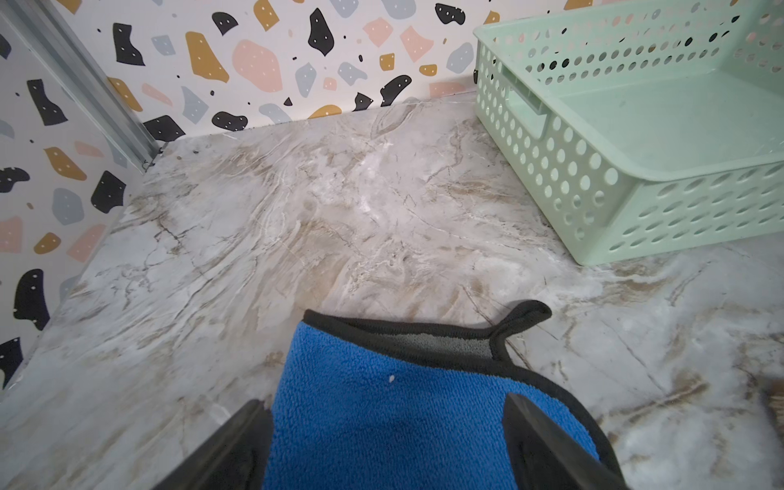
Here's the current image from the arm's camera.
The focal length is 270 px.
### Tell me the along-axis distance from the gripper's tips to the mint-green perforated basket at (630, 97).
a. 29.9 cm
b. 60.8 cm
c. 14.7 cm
a

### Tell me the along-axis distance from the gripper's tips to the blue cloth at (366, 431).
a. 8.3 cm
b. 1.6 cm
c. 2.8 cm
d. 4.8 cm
b

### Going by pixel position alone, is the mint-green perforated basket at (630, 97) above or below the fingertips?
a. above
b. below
a

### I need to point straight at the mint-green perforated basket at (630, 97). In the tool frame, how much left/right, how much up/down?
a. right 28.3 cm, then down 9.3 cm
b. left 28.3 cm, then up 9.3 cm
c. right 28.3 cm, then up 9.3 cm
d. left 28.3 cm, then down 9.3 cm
c

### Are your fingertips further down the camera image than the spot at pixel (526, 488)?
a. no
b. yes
a

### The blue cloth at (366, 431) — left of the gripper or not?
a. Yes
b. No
a

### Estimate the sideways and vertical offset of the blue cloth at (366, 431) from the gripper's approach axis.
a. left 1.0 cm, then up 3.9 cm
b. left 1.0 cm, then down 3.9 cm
b

